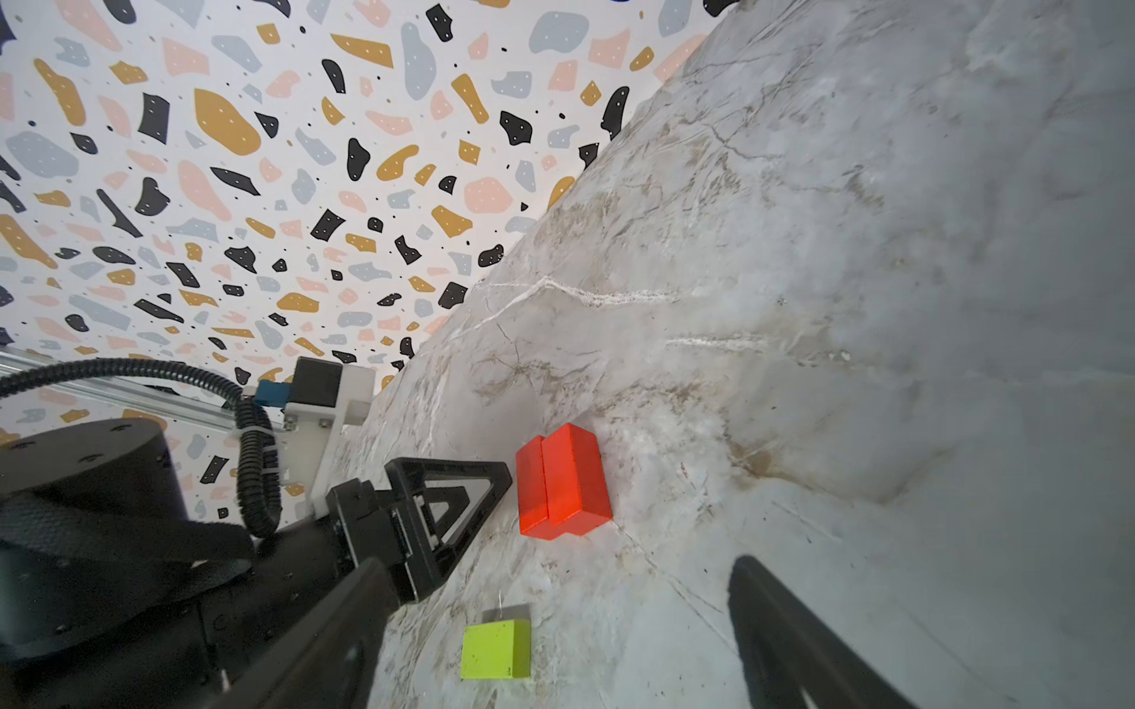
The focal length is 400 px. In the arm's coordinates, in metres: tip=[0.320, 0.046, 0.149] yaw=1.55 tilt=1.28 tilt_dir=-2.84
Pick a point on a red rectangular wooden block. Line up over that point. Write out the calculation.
Red rectangular wooden block: pixel (573, 478)
Going straight down, the gripper lands at: (790, 625)
Gap right in the image ≈ -0.094 m
Gap up in the image ≈ 0.080 m
Image right, in the arm's axes = (cos(yaw), sin(yaw)) = (cos(1.55), sin(1.55)) = (0.021, 1.000)
Image up, in the arm's axes = (-sin(yaw), cos(yaw)) = (-1.000, 0.021)
Move = gap right × image right + gap up × image up = -0.094 × (0.021, 1.000) + 0.080 × (-1.000, 0.021) = (-0.082, -0.092) m
New position = tip + move = (0.320, 0.046) + (-0.082, -0.092) = (0.238, -0.046) m
Length of the move = √((-0.082)² + (-0.092)²) = 0.123 m
Lined up already (within 0.02 m)? 0.123 ≥ 0.02, so no
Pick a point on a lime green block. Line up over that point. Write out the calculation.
Lime green block: pixel (498, 643)
Going straight down, the gripper lands at: (790, 625)
Gap right in the image ≈ -0.186 m
Gap up in the image ≈ 0.004 m
Image right, in the arm's axes = (cos(yaw), sin(yaw)) = (cos(1.55), sin(1.55)) = (0.021, 1.000)
Image up, in the arm's axes = (-sin(yaw), cos(yaw)) = (-1.000, 0.021)
Move = gap right × image right + gap up × image up = -0.186 × (0.021, 1.000) + 0.004 × (-1.000, 0.021) = (-0.008, -0.186) m
New position = tip + move = (0.320, 0.046) + (-0.008, -0.186) = (0.312, -0.140) m
Length of the move = √((-0.008)² + (-0.186)²) = 0.186 m
Lined up already (within 0.02 m)? 0.186 ≥ 0.02, so no
